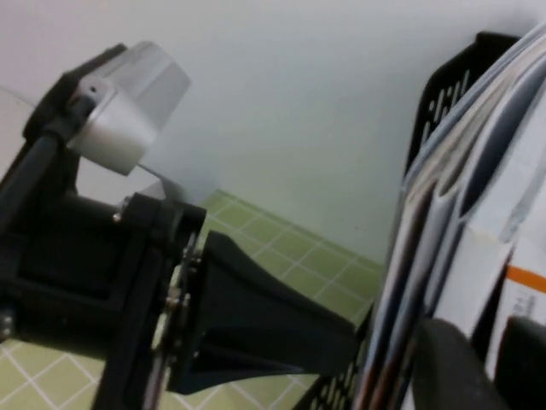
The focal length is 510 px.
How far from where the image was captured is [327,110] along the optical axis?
0.511m

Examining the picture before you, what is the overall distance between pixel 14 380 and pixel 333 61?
420 millimetres

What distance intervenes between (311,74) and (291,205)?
17.6 cm

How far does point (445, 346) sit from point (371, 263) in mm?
478

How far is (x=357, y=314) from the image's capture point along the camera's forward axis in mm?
514

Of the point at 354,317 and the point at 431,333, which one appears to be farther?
the point at 354,317

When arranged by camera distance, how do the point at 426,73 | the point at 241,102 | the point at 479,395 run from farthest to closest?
the point at 241,102 → the point at 426,73 → the point at 479,395

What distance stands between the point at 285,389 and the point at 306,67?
0.300 meters

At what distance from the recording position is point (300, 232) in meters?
0.615

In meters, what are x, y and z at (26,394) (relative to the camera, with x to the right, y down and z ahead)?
(-0.218, 0.167, 0.473)

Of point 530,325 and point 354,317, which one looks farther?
point 354,317

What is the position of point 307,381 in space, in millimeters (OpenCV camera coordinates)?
(36, 150, 457)

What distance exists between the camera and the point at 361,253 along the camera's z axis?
58.5cm

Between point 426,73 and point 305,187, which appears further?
point 305,187

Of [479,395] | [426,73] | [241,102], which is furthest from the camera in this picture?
[241,102]

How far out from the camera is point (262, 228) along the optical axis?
0.627m

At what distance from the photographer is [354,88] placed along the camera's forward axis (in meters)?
0.477

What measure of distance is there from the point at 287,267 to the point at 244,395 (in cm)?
16.0

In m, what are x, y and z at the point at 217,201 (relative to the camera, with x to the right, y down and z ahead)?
(-0.065, -0.013, 0.676)

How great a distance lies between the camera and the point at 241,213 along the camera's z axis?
25.62 inches

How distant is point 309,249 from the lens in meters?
0.591

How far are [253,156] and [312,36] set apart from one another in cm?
18.3

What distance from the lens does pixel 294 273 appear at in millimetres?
563
